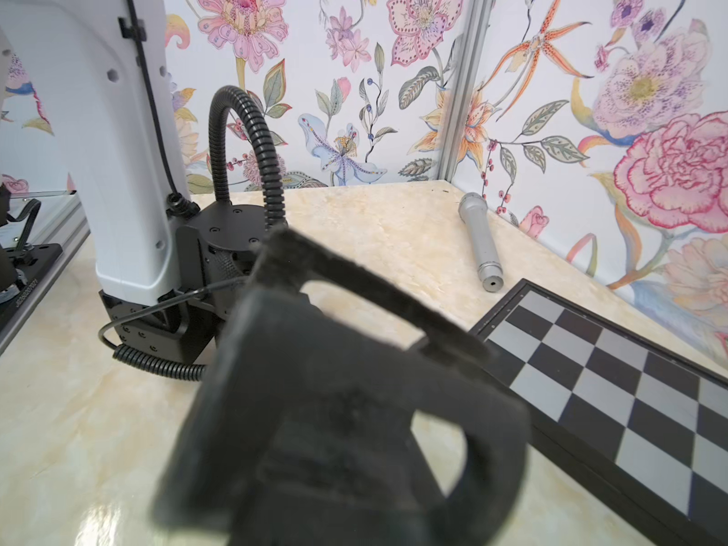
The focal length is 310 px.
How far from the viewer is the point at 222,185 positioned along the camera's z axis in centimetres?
21.9

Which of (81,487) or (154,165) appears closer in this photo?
(154,165)

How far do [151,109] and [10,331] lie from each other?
304 millimetres

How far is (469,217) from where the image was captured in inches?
19.92

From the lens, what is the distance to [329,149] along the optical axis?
2.153 feet

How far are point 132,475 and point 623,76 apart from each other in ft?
2.170

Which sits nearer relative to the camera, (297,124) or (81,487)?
(81,487)

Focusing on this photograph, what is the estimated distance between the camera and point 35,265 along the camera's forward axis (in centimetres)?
36.2

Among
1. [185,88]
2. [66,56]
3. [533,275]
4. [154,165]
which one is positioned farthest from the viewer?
[185,88]

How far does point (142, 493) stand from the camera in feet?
0.677

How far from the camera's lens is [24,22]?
0.395ft

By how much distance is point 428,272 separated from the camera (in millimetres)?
432

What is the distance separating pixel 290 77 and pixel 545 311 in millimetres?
559

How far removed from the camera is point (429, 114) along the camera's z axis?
0.681 metres

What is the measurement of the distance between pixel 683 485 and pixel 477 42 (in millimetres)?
682

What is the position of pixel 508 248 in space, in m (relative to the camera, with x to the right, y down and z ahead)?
(0.229, -0.037, 0.500)

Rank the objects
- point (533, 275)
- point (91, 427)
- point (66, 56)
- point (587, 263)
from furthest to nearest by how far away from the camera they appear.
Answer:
point (587, 263)
point (533, 275)
point (91, 427)
point (66, 56)

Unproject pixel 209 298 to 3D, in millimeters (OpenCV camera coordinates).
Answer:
(-103, 16, 198)

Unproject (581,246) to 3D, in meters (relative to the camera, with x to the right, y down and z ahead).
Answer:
(0.335, -0.040, 0.493)

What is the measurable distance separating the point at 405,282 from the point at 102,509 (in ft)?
1.113

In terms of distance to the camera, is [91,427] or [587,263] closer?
[91,427]

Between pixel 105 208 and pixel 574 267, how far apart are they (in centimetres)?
55.0

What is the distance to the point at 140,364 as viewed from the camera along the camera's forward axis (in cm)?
21.0
